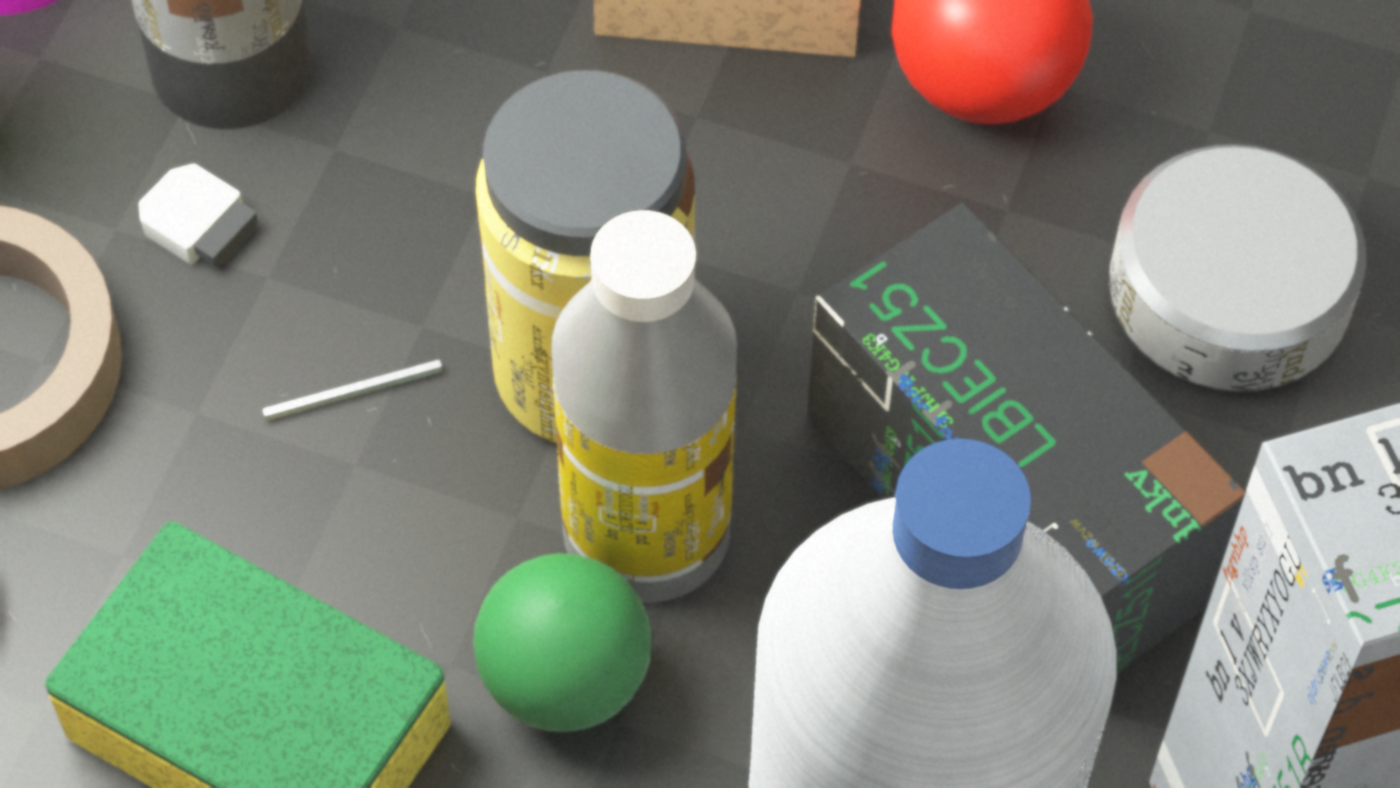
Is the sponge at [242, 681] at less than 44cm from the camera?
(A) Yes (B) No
B
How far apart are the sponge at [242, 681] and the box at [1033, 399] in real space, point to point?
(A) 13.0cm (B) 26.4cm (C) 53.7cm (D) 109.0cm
B
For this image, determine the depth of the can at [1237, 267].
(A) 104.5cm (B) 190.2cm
A
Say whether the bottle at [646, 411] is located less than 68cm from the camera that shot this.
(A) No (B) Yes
A
